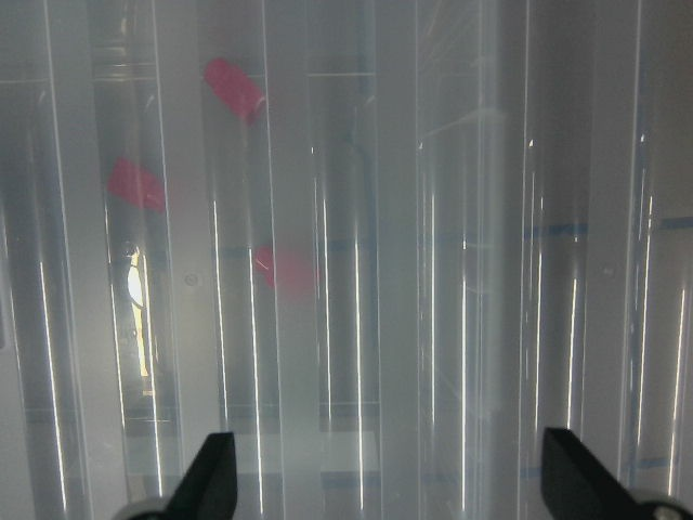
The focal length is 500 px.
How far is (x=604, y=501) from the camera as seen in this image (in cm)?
11.1

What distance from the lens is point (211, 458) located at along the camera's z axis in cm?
13.0

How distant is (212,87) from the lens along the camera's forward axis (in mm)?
336

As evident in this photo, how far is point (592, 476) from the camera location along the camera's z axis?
121 millimetres

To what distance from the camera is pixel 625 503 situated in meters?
0.11

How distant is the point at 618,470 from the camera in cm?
48.8
